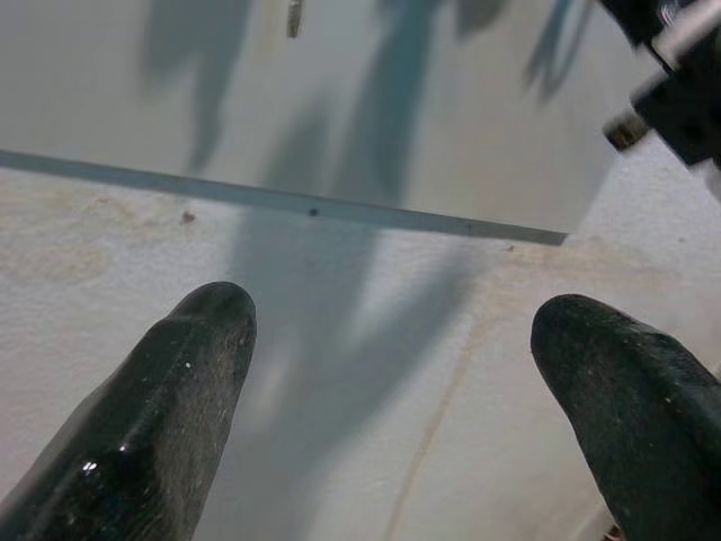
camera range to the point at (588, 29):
176 mm
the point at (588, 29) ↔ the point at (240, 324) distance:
176 mm
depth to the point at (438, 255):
219 mm
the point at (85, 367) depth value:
192 mm
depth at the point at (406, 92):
168 mm
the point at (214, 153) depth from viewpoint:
159 mm
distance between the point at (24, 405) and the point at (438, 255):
194 mm
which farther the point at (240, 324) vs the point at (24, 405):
the point at (24, 405)
